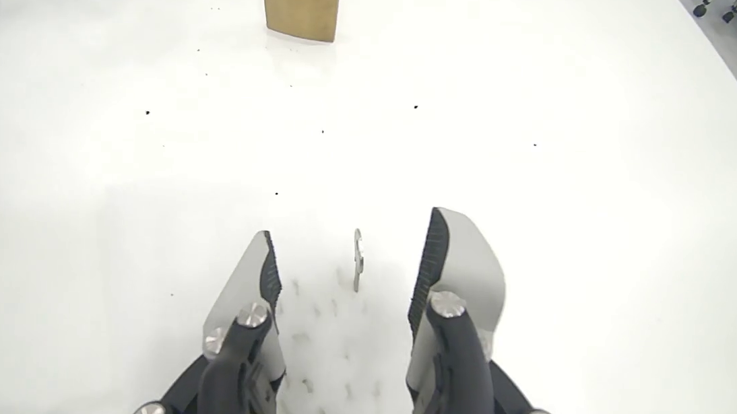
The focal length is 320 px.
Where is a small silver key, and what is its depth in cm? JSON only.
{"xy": [358, 260], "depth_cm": 15.9}
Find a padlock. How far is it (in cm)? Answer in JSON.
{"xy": [300, 8], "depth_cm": 19.2}
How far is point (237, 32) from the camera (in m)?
0.205
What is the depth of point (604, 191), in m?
0.194
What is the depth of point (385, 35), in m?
0.216
